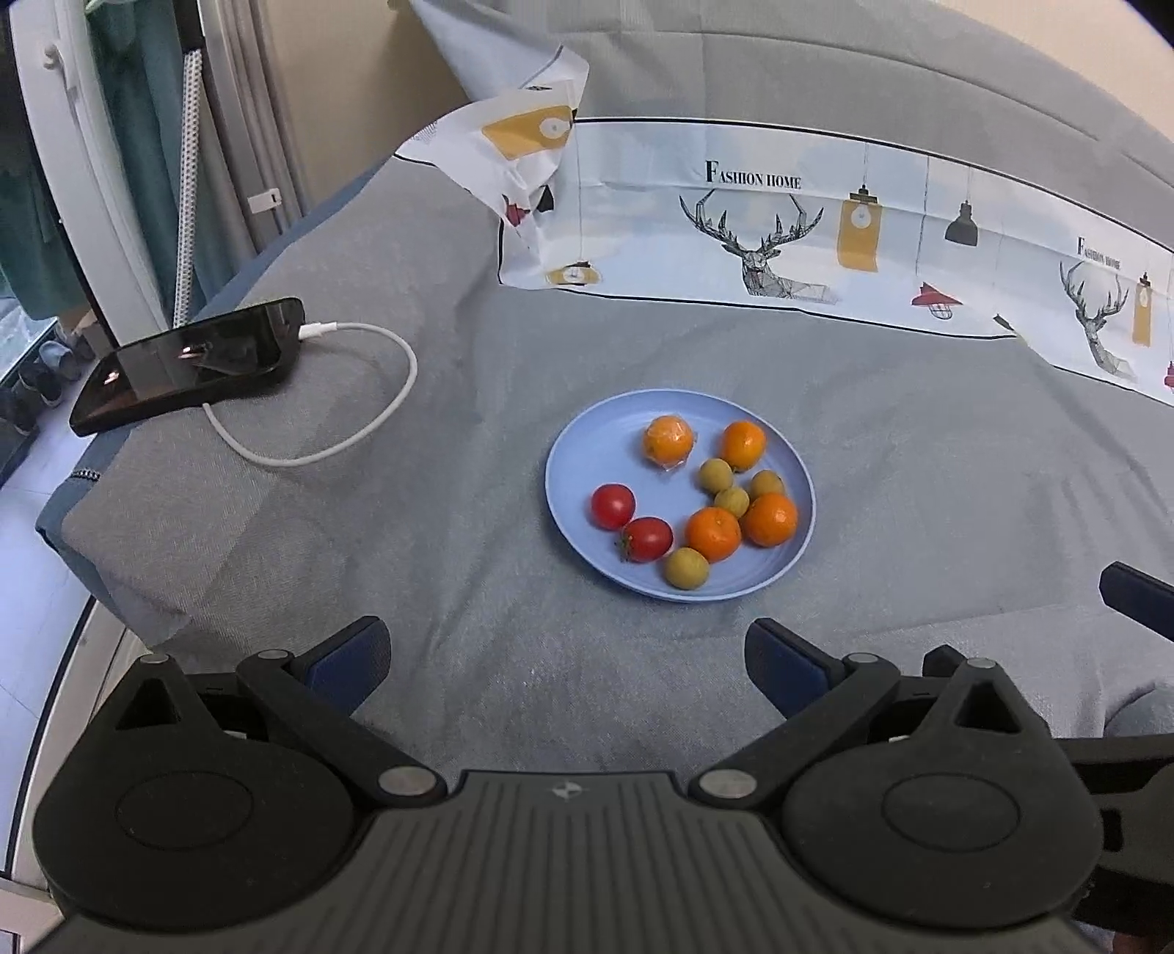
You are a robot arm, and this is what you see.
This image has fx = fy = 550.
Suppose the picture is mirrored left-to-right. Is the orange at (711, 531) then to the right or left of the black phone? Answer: left
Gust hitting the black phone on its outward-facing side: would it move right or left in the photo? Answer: right
